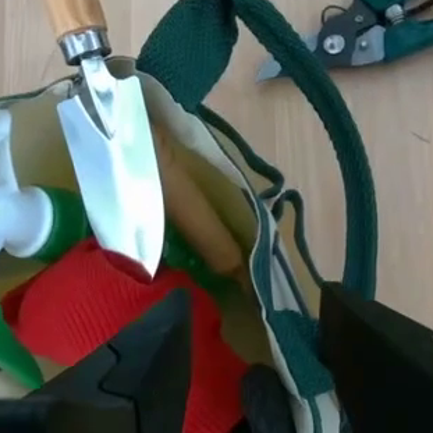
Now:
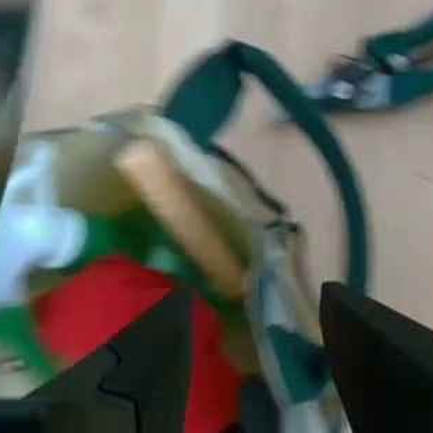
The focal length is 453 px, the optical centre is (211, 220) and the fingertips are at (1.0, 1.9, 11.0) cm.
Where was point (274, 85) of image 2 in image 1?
[266, 32]
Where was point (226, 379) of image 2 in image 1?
[233, 371]
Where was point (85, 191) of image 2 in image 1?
[43, 164]
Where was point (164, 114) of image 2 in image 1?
[147, 68]
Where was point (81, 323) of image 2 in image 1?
[64, 319]
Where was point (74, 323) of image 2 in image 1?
[56, 319]
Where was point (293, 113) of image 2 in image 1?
[285, 66]
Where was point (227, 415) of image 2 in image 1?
[233, 411]
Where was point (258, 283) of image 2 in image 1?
[262, 263]
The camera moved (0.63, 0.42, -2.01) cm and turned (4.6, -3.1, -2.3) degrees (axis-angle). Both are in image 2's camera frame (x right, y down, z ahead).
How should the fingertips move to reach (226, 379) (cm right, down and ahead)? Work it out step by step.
Match in image 1: (233, 371)
Lens distortion: small
Without the rotation = (233, 371) rotated by (-4.6, 3.1, 2.3) degrees = (252, 415)
Disparity in y = 415 - 379 = 36 px
Pixels from centre = 415 - 220 = 195 px
Depth = (focal length * move down - pixels from centre * move ahead) / disparity = (453 * 0.42 - 195 * (-2.01)) / 36 = (190.26 - (-391.95)) / 36 = 582.21 / 36 = 16.2 cm
Right of the camera = (x - centre x) * depth / focal length = (226 - 211) * 16.2 / 453 = 0.5 cm
Down from the camera = (y - centre y) * depth / focal length = (379 - 220) * 16.2 / 453 = 5.7 cm
Offset = (right, down, depth) - fingertips = (0.5, 5.7, 16.2) - (1.0, 1.9, 11.0) = (-0.5, 3.8, 5.2) cm
Would the fingertips close on that exact spot? no
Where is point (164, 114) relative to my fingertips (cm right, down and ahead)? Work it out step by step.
Match in image 1: (147, 68)
Lens distortion: small
Without the rotation = (147, 68) rotated by (-4.6, 3.1, 2.3) degrees = (178, 106)
Disparity in x = 178 - 164 = 14 px
Pixels from centre = 178 - 211 = -33 px
Depth = (focal length * move right - pixels from centre * move ahead) / disparity = (453 * 0.63 - (-33) * (-2.01)) / 14 = (285.39 - 66.33) / 14 = 219.06 / 14 = 15.6 cm
Right of the camera = (x - centre x) * depth / focal length = (164 - 211) * 15.6 / 453 = -1.6 cm
Down from the camera = (y - centre y) * depth / focal length = (114 - 220) * 15.6 / 453 = -3.7 cm
Offset = (right, down, depth) - fingertips = (-1.6, -3.7, 15.6) - (1.0, 1.9, 11.0) = (-2.6, -5.6, 4.6) cm
Would the fingertips close on that exact spot? no
